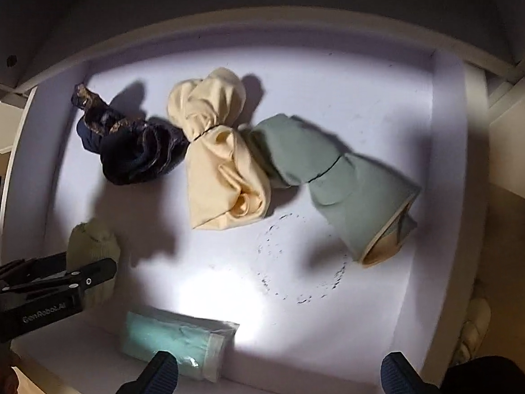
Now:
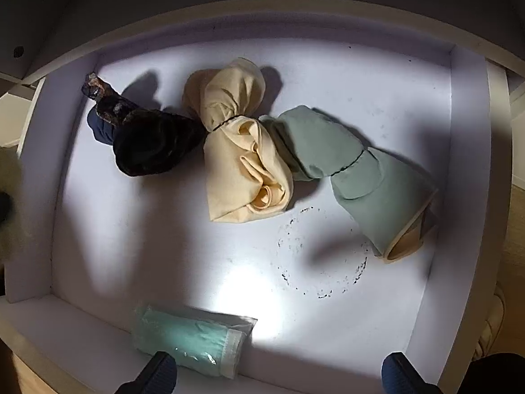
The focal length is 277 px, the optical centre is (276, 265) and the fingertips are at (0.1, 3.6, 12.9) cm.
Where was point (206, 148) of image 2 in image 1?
[187, 158]
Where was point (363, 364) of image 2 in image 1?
[344, 368]
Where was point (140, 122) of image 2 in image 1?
[125, 132]
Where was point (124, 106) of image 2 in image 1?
[111, 116]
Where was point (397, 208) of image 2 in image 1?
[372, 213]
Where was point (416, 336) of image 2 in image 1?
[398, 338]
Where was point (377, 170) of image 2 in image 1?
[353, 175]
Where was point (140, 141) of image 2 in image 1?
[125, 150]
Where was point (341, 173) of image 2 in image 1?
[318, 179]
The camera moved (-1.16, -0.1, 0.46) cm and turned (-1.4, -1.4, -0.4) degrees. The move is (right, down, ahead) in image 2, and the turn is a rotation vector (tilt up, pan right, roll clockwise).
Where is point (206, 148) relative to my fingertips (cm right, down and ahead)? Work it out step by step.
Match in image 1: (187, 158)
Lens distortion: too large to triangulate
Depth ≈ 20.1 cm
Right of the camera ≈ -5.5 cm
Down from the camera ≈ -9.3 cm
Offset = (right, down, depth) − fingertips = (-5.5, -9.3, 20.1) − (0.1, 3.6, 12.9) = (-5.6, -12.9, 7.2) cm
If I closed now, would that point be between the fingertips? no
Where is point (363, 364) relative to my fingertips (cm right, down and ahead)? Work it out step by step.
Match in image 1: (344, 368)
Lens distortion: too large to triangulate
Depth ≈ 22.9 cm
Right of the camera ≈ 7.9 cm
Down from the camera ≈ 8.9 cm
Offset = (right, down, depth) − fingertips = (7.9, 8.9, 22.9) − (0.1, 3.6, 12.9) = (7.8, 5.3, 10.0) cm
If I closed now, would that point be between the fingertips? no
